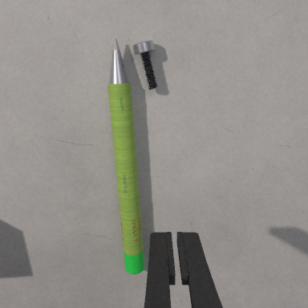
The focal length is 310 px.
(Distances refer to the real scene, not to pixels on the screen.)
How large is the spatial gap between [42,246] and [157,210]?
0.08 metres

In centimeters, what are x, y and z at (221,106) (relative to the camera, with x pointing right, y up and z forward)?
(4.0, 2.8, 18.0)

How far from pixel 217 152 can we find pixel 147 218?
2.48 inches

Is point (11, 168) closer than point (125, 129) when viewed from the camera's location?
No

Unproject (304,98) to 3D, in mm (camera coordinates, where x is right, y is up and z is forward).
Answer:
(88, 33, 178)

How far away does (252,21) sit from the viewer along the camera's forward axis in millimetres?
167

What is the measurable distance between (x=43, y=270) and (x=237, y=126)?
0.536 feet

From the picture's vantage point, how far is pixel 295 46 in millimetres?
170

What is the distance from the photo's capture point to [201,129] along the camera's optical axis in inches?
7.26

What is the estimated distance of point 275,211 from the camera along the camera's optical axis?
7.80 inches

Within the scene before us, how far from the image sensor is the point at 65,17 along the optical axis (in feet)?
0.56

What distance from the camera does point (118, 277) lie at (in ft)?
0.70

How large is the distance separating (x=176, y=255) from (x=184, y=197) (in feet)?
0.14

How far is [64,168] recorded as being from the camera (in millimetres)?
193

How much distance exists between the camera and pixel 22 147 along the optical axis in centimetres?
19.0

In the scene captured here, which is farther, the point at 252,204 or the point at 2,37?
the point at 252,204

